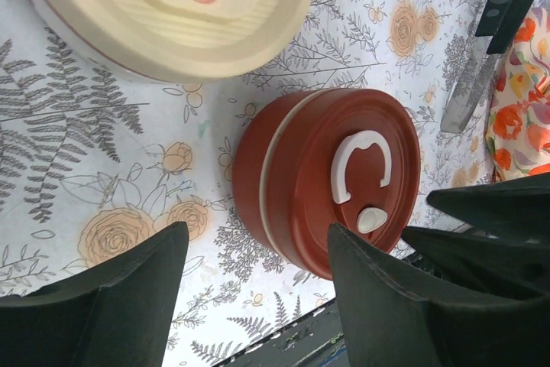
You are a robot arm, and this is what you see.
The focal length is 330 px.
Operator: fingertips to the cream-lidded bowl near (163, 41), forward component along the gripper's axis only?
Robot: It's 3.1 cm.
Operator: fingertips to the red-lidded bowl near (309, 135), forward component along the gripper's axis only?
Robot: It's 4.3 cm.
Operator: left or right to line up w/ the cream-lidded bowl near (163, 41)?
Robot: Going by the photo, left.
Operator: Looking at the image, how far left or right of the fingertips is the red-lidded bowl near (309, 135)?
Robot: Estimate: 2.5 cm to the right.
